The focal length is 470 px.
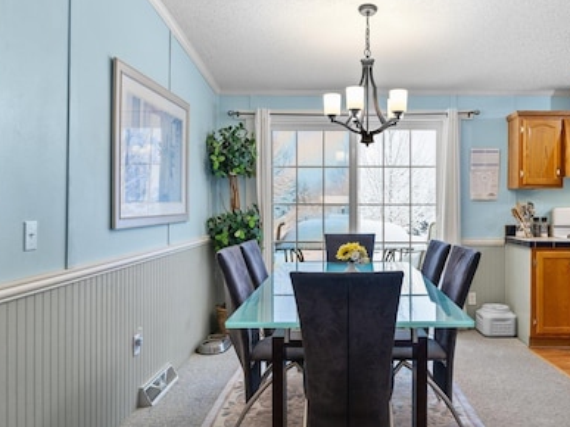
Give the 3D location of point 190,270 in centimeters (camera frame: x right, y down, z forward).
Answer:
(-75, 47, 402)

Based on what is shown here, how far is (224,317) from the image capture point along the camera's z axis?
445cm

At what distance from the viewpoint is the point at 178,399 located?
305 centimetres

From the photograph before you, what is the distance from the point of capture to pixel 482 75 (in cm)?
425

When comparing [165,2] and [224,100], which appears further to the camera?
[224,100]

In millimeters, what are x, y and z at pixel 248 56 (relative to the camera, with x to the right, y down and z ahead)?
(-296, -1353, 4138)

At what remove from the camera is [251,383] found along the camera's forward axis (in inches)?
99.5

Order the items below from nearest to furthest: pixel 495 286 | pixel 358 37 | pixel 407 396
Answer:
1. pixel 407 396
2. pixel 358 37
3. pixel 495 286

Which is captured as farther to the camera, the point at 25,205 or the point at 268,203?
the point at 268,203

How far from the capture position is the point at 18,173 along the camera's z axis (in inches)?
74.5

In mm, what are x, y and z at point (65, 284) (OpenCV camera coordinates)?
(-915, 304, 2162)

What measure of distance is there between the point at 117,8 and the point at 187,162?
1.37m

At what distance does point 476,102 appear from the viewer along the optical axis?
464 cm

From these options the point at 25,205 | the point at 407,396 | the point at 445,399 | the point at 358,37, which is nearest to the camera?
the point at 25,205

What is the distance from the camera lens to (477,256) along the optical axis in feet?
7.66

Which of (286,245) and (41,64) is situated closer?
(41,64)

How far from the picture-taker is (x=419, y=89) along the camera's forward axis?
4.67 m

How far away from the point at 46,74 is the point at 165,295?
178cm

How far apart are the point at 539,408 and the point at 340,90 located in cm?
339

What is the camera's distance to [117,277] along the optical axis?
2.67 metres

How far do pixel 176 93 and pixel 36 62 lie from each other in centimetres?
172

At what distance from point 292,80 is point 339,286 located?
10.8 feet

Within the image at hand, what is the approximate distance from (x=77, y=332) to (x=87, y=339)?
0.11m
